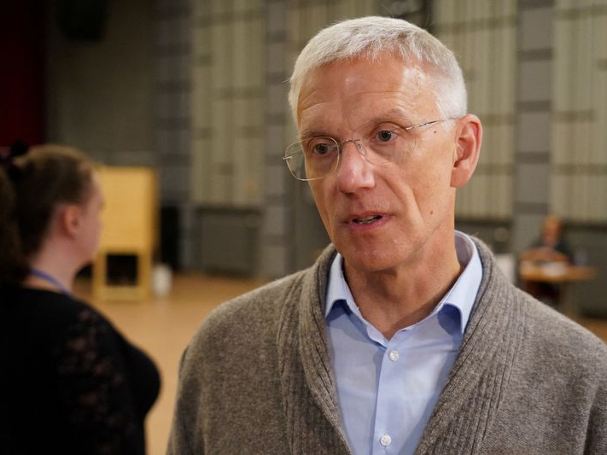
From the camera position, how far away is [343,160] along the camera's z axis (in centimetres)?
119

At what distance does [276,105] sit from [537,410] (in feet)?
29.6

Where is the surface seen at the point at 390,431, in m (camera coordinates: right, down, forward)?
(0.14, 0.32, 1.18)

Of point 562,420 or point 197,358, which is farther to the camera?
point 197,358

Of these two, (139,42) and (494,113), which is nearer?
(494,113)

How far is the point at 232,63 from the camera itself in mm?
10390

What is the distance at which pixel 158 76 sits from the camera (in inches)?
440

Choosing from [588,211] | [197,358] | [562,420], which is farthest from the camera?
[588,211]

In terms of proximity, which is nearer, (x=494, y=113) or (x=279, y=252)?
(x=494, y=113)

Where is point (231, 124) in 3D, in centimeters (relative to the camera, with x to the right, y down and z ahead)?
(-102, -147, 1050)

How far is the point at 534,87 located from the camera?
7736 millimetres

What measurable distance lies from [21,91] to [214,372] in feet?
34.5

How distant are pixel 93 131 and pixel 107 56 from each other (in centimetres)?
114

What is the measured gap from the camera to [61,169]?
207 centimetres

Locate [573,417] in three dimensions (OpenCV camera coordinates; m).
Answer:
(0.41, 0.29, 1.12)

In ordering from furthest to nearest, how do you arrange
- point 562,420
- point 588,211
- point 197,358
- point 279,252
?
point 279,252 > point 588,211 > point 197,358 > point 562,420

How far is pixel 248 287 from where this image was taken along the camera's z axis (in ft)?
31.9

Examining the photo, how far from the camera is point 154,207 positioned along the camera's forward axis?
32.2 feet

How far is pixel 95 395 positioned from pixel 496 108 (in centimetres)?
697

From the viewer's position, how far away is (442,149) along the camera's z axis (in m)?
1.23

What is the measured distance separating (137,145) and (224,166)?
1599mm

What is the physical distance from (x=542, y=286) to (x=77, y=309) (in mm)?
5786

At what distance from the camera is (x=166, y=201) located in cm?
1137
